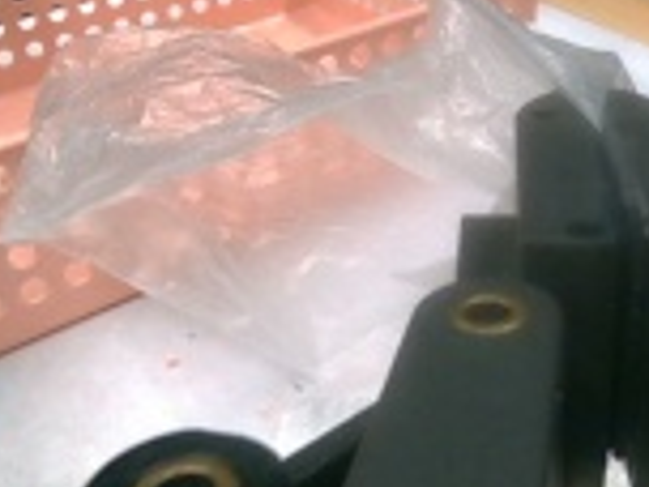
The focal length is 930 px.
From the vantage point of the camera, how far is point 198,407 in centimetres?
32.0

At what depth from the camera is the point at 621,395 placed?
0.269 feet

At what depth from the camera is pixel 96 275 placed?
0.351 meters

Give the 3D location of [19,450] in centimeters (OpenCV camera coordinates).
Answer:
(-9.0, 6.2, 31.6)

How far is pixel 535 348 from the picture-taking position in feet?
0.222

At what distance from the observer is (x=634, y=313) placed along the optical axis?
0.078 meters

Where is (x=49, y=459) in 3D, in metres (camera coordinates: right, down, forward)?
(-0.080, 0.064, 0.312)

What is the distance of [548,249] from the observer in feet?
0.253

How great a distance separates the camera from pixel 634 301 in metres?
0.078

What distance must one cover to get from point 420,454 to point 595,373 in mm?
28

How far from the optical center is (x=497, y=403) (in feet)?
0.205

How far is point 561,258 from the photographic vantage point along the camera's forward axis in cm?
7.7

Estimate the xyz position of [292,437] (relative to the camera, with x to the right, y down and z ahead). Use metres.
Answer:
(-0.008, 0.059, 0.303)
